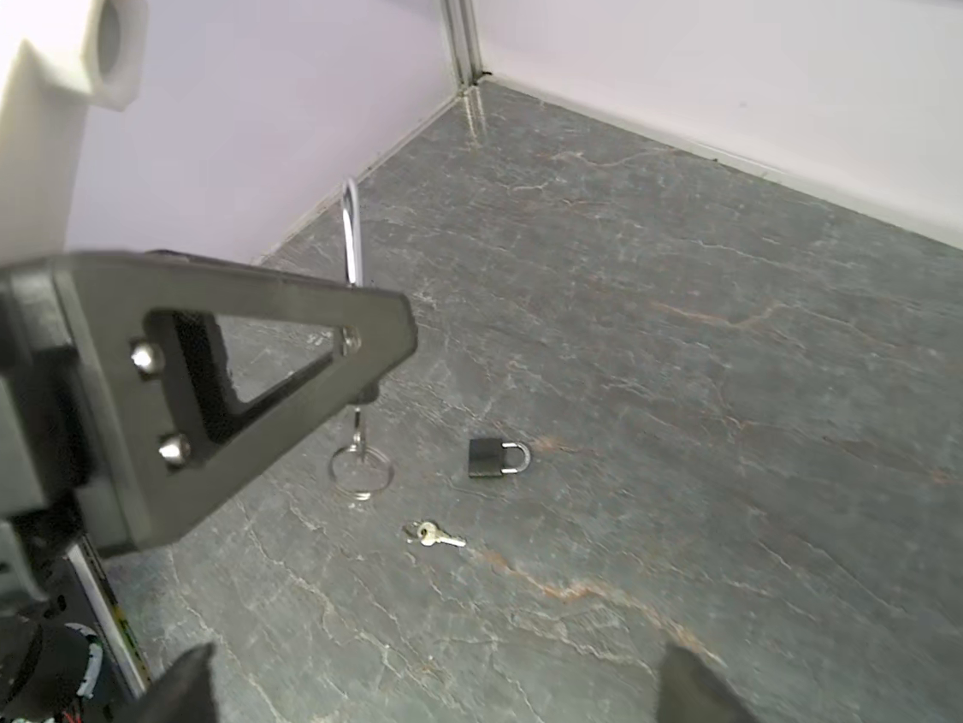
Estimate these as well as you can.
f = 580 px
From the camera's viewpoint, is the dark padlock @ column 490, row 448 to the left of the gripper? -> No.
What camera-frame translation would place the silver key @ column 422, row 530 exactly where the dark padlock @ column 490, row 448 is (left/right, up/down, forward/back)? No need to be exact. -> 6 centimeters right, 6 centimeters up, 2 centimeters forward.
